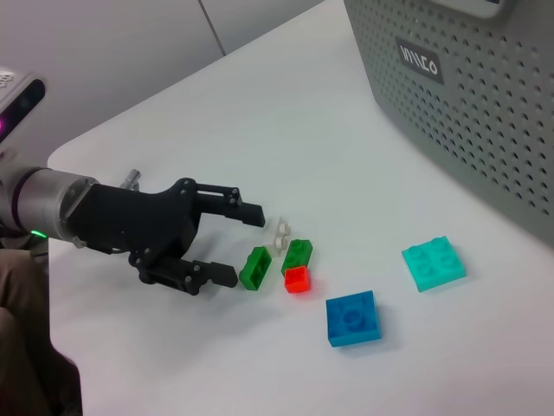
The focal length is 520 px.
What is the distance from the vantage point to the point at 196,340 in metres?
0.388

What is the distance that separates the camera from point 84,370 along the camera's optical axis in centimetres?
40.7

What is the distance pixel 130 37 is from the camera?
795 millimetres

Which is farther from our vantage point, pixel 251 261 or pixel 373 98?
pixel 373 98

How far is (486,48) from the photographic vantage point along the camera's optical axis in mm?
275

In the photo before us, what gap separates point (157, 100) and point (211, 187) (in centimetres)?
38.5

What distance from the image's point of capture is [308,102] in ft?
1.929

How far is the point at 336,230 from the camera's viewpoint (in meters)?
0.419

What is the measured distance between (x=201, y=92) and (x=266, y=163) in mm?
240

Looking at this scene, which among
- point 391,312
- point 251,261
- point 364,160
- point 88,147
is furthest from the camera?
point 88,147

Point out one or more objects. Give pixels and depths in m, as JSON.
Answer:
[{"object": "bench", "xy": [260, 130], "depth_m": 0.582}]

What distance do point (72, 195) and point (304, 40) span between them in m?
0.439

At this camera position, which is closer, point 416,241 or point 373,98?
point 416,241

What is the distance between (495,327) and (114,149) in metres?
0.529

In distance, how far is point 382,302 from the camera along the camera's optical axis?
352 mm

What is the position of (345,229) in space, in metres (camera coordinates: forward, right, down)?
(0.416, 0.051, 0.015)

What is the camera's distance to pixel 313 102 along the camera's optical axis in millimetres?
584

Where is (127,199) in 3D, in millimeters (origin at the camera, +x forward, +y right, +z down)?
(390, -115, -8)
